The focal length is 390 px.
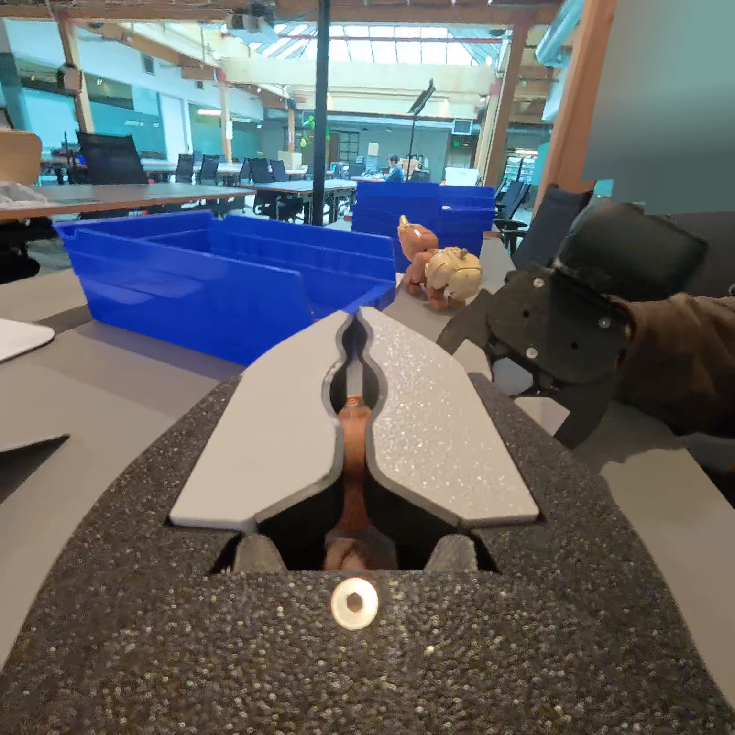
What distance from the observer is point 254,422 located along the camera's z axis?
3.24 inches

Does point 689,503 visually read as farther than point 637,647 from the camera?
Yes

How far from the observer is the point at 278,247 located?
50.5cm

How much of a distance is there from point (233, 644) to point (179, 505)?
2.7 centimetres

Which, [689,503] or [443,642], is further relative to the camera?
[689,503]

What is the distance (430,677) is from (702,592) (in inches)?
9.23

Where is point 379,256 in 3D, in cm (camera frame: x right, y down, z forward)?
(1.5, -14.0, 46.4)

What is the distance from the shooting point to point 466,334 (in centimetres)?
22.7

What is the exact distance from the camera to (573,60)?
1.43 metres

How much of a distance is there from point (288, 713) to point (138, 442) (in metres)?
0.26

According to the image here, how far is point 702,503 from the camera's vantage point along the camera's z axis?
25.8cm

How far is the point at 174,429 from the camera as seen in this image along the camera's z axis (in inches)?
3.18

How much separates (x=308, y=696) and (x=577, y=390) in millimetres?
208

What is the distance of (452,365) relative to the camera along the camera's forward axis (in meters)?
0.10

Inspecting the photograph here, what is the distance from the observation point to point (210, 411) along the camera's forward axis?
8.4cm

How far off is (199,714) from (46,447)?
27.2cm

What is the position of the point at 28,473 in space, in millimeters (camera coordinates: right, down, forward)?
(-196, 60, 223)

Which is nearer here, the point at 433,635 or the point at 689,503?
the point at 433,635

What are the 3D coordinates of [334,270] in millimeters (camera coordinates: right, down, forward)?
(-42, -128, 488)

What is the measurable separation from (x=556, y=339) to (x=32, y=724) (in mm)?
228

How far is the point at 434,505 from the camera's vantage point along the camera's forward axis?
6.8 cm
